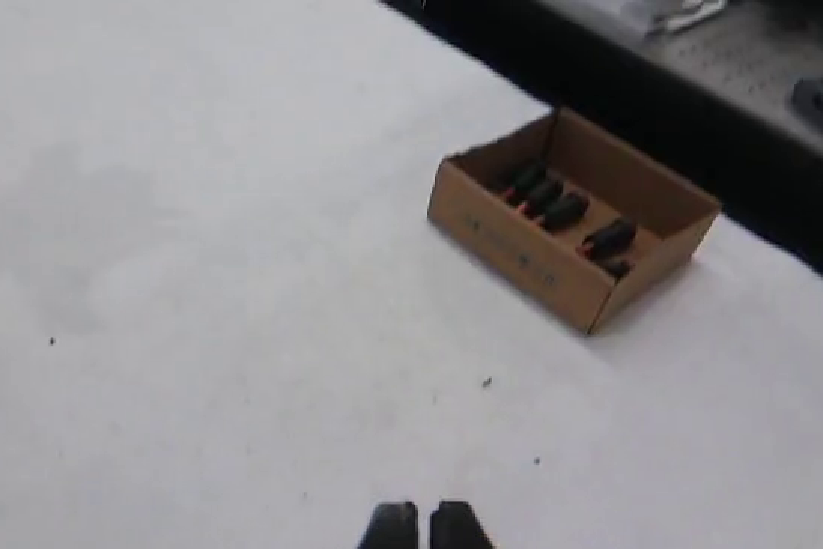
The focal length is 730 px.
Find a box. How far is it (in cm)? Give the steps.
Pixel: (513, 248)
Edge pixels: (472, 148), (666, 278)
Apparent size = √((666 − 472)² + (278 − 148)²) = 234 px
Physical size ≈ 16.6 cm
Distance = focal length × physical size / apparent size = 730 × 16.6 / 234 = 51.8 cm
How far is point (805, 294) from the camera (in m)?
0.542
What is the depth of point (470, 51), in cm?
77.0
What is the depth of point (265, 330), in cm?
43.0
